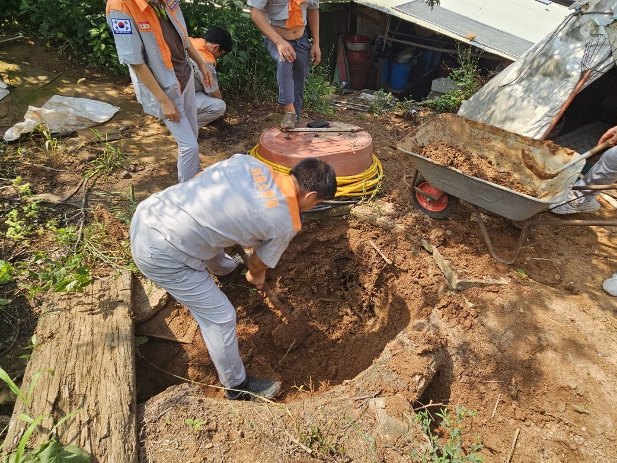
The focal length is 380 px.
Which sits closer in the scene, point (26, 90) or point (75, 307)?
point (75, 307)

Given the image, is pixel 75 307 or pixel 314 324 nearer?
pixel 75 307

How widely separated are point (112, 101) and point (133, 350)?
3674 millimetres

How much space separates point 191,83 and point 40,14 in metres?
3.66

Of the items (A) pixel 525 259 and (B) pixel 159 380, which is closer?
(B) pixel 159 380

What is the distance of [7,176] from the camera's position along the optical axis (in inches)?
138

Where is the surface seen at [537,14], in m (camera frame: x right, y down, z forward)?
(5.48, -5.19, 8.46)

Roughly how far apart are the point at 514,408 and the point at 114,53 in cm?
595

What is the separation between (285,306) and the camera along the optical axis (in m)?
3.29

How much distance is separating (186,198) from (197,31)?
13.1ft

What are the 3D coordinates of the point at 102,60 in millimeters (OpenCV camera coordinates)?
(-2774, -2325, 5050)

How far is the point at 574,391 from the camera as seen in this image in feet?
8.22

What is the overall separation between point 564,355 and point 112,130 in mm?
4836

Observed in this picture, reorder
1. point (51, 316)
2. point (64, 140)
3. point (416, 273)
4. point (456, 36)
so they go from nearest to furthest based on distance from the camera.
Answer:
point (51, 316), point (416, 273), point (64, 140), point (456, 36)

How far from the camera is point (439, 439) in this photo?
7.48 feet

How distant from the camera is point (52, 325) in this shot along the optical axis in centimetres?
241

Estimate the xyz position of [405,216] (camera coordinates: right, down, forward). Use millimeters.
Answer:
(943, -152, 3612)

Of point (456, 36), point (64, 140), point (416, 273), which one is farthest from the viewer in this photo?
point (456, 36)

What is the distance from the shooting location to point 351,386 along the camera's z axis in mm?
2397

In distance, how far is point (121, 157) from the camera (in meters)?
3.98

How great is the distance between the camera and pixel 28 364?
7.31 feet

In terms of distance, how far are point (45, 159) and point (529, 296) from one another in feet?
14.8

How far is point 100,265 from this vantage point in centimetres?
286
